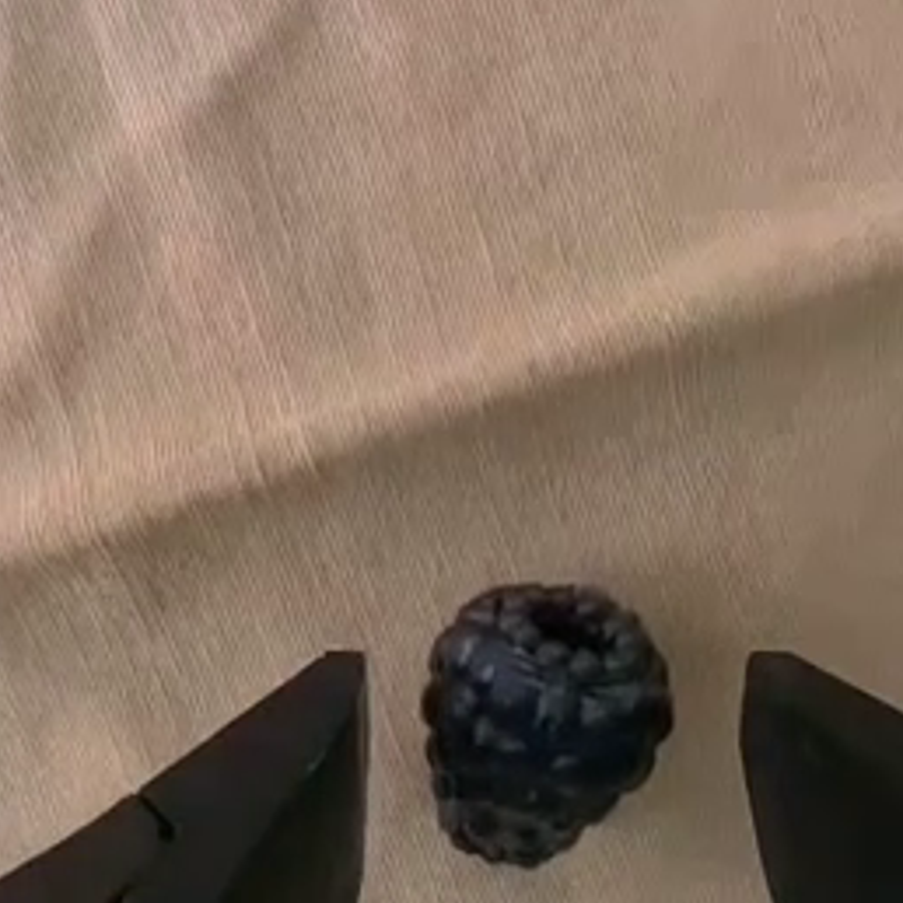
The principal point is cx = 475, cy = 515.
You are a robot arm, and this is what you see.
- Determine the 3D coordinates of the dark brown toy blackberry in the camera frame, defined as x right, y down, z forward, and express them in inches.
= (0.3, 0.7, 4.0)
